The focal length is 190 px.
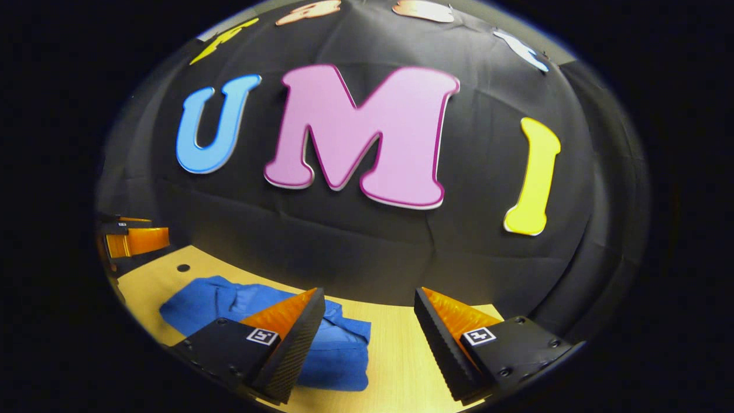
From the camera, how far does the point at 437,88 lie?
26.8 centimetres

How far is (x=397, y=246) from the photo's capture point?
14.56 inches

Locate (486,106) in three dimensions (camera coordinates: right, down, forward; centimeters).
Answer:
(24.0, -23.4, 26.9)

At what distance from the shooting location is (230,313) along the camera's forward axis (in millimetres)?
269

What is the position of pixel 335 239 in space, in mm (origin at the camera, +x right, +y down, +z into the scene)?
(-66, 78, 379)

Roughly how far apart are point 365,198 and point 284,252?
0.816 feet

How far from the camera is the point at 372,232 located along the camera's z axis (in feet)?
1.194

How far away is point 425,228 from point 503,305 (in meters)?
0.472

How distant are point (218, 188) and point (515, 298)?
967 mm

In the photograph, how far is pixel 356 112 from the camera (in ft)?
0.967

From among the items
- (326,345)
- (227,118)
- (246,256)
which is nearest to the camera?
(326,345)

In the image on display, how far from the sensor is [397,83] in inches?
10.73

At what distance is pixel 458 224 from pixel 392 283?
216 mm

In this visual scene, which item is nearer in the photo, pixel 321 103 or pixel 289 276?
pixel 321 103

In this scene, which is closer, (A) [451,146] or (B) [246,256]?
(A) [451,146]

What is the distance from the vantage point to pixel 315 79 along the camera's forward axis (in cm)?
28.0

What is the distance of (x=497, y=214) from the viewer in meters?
0.327

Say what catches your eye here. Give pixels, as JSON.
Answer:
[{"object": "pale wooden tabletop", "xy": [398, 353]}]
